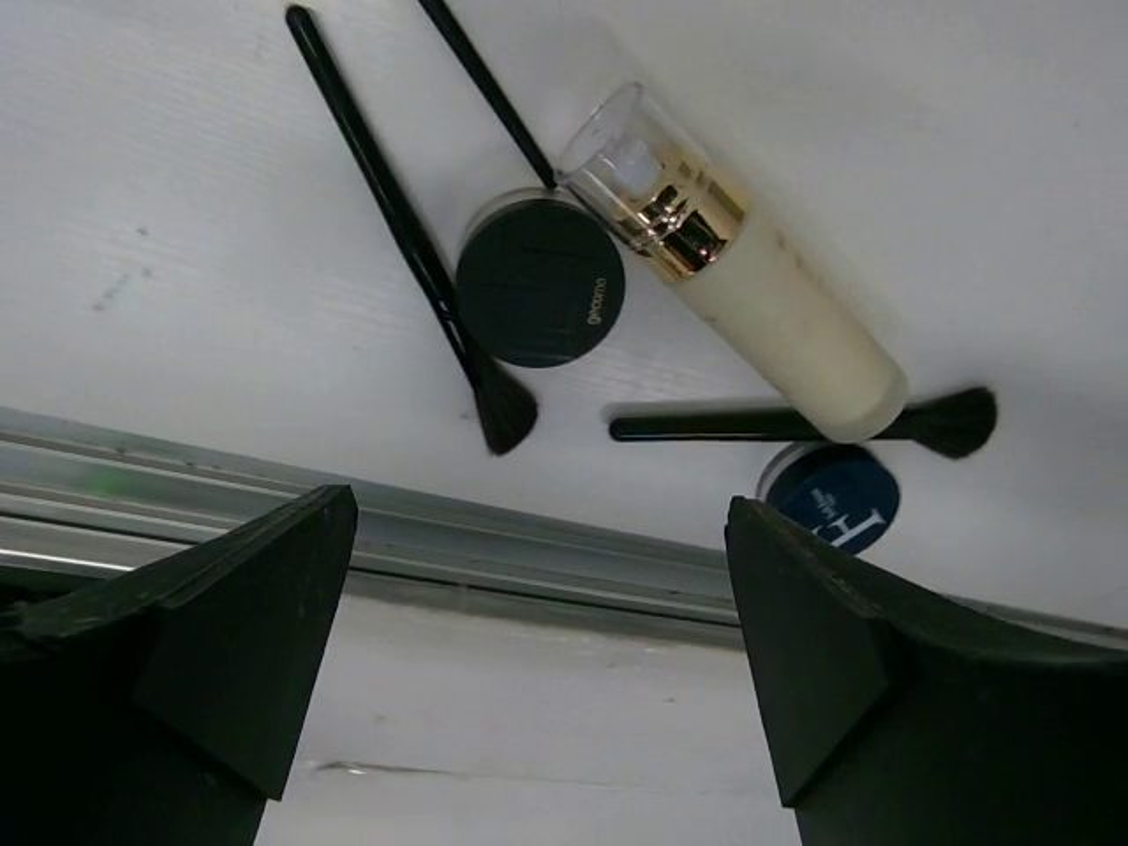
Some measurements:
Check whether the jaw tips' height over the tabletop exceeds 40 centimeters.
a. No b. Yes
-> a
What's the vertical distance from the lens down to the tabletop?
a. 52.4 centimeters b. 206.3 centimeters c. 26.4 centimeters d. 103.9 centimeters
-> c
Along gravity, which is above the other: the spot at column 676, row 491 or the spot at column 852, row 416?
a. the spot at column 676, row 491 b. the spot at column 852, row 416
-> b
